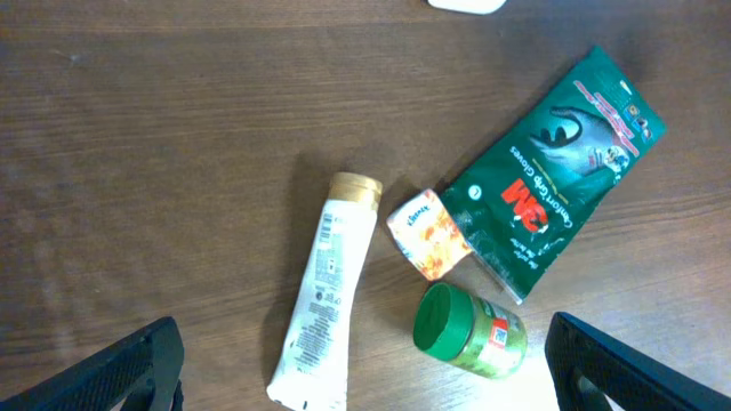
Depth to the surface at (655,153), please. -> 18.4 inches
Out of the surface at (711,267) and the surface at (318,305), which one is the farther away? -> the surface at (711,267)
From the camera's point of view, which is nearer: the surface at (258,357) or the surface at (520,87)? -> the surface at (258,357)
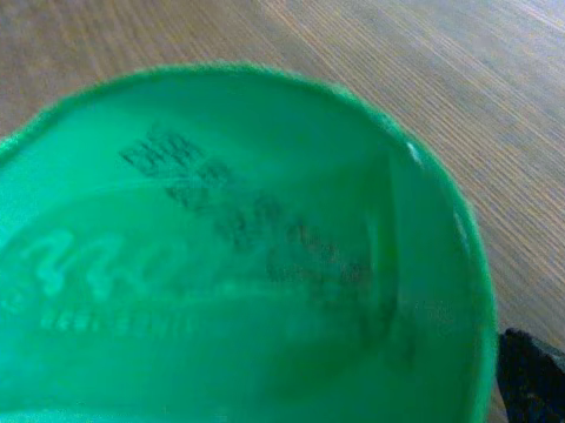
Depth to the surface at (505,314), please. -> 4.6 inches
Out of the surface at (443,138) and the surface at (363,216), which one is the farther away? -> the surface at (443,138)
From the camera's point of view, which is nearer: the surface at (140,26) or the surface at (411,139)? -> the surface at (411,139)
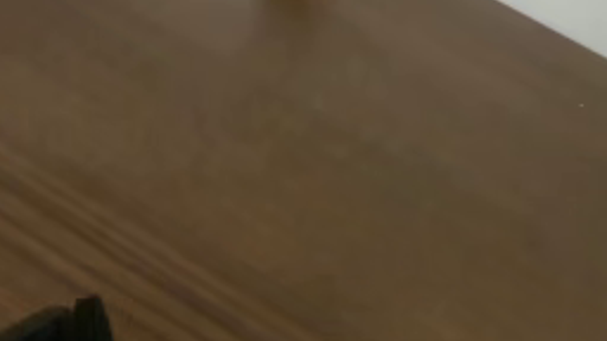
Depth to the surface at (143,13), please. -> 17.4 inches
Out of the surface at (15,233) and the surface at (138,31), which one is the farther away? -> the surface at (138,31)
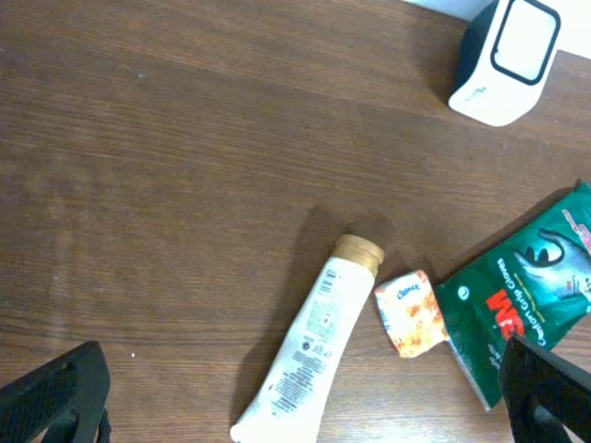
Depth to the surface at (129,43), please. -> 15.1 inches
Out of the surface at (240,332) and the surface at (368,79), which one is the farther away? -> the surface at (368,79)
